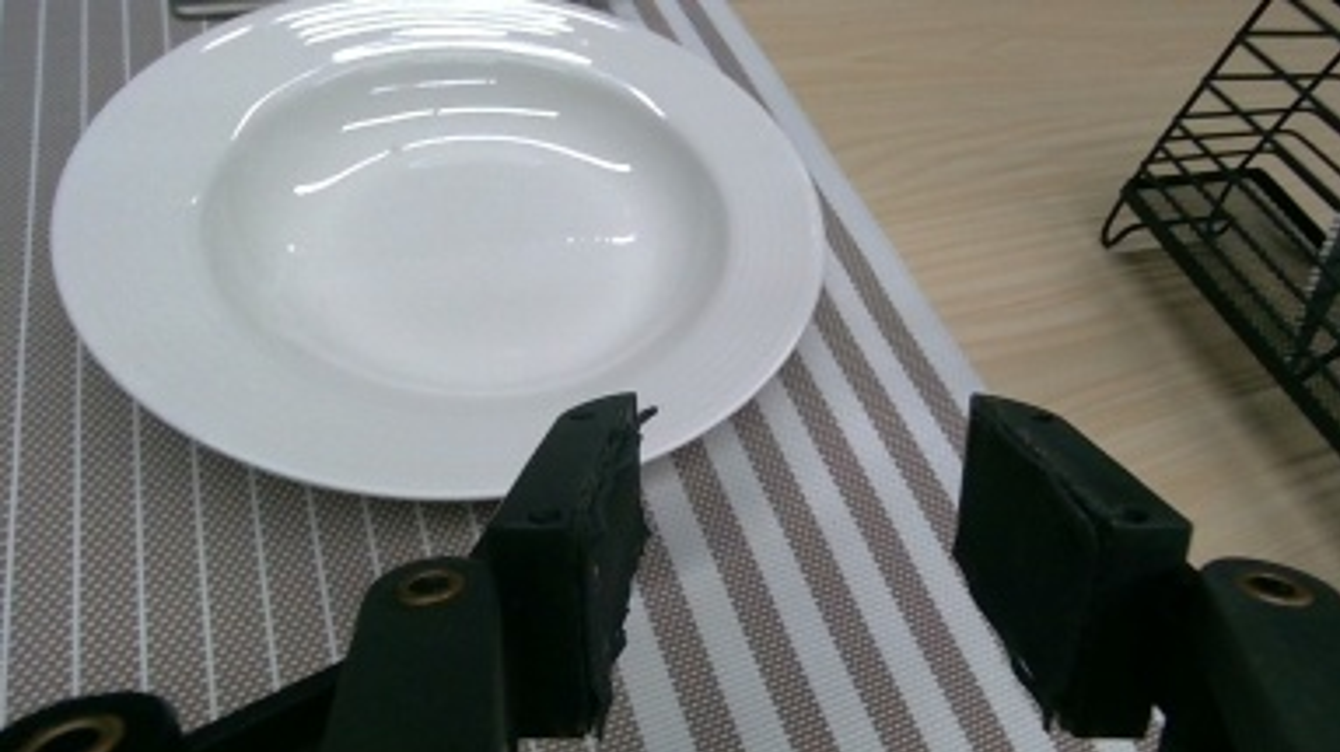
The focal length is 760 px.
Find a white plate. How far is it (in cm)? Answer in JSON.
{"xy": [435, 218], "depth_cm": 25.4}
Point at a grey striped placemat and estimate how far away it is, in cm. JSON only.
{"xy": [827, 711], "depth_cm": 19.6}
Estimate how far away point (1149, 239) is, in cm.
33.5
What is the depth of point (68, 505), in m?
0.19
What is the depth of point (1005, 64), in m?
0.40
